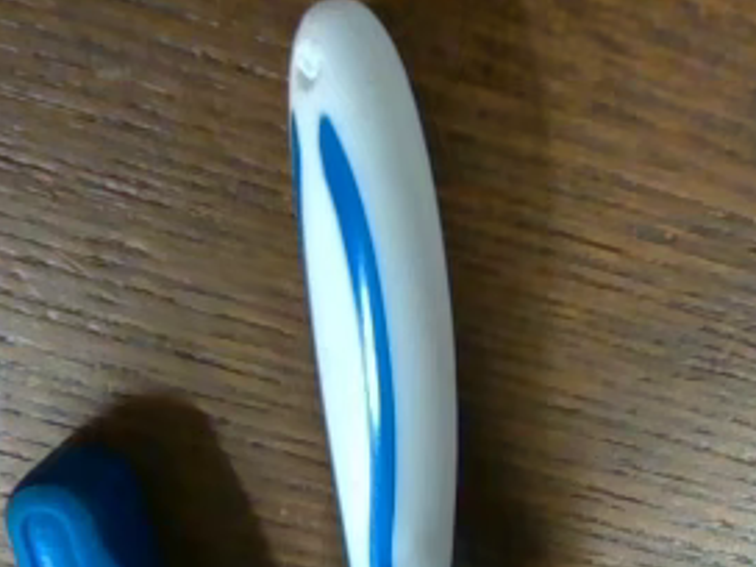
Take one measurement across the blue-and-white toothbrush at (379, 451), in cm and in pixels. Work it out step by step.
Actual size ~ 1.1 cm
Opposite edges: (332, 457), (453, 443)
Size in pixels = sqrt((453 - 332)**2 + (457 - 443)**2) = 122 px
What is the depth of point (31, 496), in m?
0.081
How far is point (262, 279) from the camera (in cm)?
8.0
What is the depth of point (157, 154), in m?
0.076
